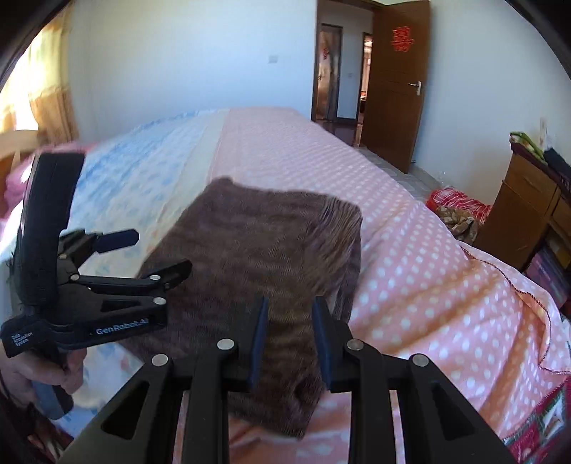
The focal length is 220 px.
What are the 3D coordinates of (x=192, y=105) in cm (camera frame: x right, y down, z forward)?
(-96.5, -142.3, 174.4)

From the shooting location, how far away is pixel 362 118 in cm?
363.8

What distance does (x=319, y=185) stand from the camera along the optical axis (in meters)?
0.369

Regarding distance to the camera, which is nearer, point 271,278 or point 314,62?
point 271,278

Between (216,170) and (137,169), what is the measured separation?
25.4 cm

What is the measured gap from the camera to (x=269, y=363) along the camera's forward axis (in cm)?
14.0

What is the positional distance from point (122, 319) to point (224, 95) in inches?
92.35

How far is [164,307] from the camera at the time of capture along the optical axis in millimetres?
112

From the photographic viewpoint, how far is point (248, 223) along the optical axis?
23.2 cm

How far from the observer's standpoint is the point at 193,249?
0.203m

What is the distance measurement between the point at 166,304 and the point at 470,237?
4.501 ft

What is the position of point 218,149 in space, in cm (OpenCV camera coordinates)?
(-18.7, -26.0, 53.1)

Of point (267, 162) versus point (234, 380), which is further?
point (267, 162)

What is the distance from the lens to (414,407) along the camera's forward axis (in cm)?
4.3

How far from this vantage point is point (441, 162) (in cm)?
152.1

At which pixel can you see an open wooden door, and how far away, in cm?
(396, 82), 160.4 cm

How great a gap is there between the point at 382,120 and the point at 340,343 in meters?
2.692

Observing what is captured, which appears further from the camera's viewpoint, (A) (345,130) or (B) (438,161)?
(A) (345,130)

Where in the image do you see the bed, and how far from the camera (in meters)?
(410,250), 0.249 meters
